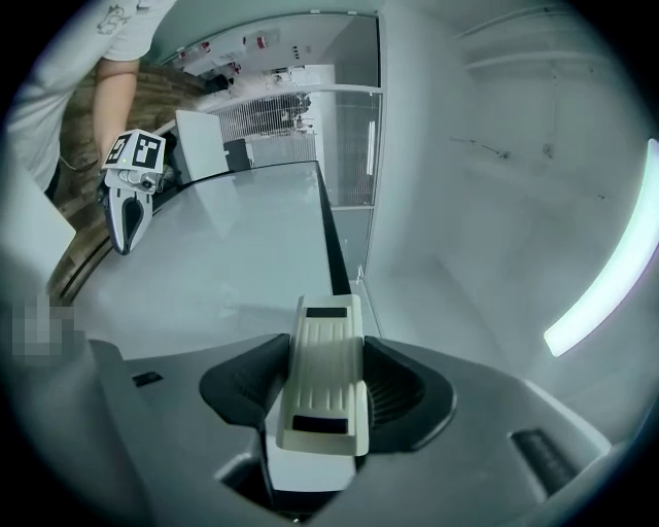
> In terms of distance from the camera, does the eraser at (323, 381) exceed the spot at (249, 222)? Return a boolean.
false
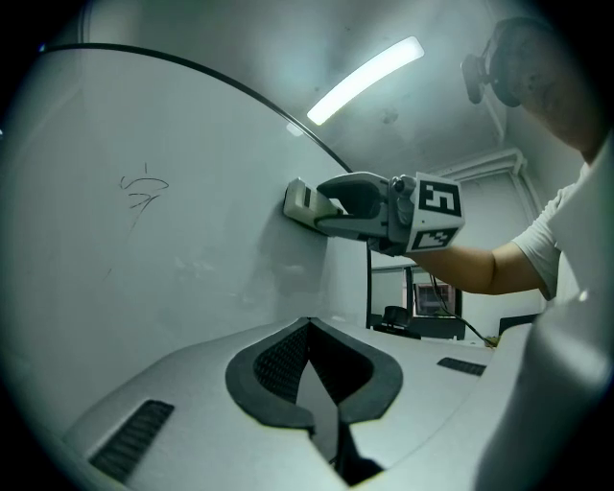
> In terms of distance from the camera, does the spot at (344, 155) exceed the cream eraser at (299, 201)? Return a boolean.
true
